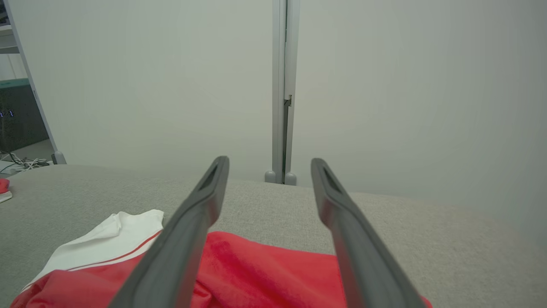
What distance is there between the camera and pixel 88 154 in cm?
86.3

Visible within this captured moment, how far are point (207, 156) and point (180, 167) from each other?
132 mm

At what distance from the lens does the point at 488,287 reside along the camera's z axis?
216 millimetres

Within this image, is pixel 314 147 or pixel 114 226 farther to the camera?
pixel 314 147

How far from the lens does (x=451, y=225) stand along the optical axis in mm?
314

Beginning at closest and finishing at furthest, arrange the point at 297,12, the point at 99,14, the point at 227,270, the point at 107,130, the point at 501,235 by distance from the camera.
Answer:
the point at 227,270 → the point at 501,235 → the point at 297,12 → the point at 99,14 → the point at 107,130

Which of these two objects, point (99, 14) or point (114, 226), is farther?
point (99, 14)

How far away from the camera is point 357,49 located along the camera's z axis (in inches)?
21.18

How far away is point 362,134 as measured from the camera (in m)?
0.616

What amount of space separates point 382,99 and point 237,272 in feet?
1.840

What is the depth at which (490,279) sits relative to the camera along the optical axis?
226 mm

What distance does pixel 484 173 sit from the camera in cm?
58.5

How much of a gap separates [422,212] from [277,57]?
500mm

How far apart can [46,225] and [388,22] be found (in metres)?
0.779

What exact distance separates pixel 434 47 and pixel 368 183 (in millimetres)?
407

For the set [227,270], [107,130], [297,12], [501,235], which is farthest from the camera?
[107,130]

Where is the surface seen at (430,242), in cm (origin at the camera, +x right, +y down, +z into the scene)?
(22.1, 12.6, 28.3)

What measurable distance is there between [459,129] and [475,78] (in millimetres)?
135

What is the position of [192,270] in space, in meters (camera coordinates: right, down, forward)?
(-0.026, 0.039, 0.068)

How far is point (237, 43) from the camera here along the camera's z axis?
1.937 feet

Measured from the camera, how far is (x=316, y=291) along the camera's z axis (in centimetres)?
19.8

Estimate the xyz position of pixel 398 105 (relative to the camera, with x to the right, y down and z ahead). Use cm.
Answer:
(34.6, -12.7, 56.7)

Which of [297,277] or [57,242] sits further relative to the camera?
[57,242]
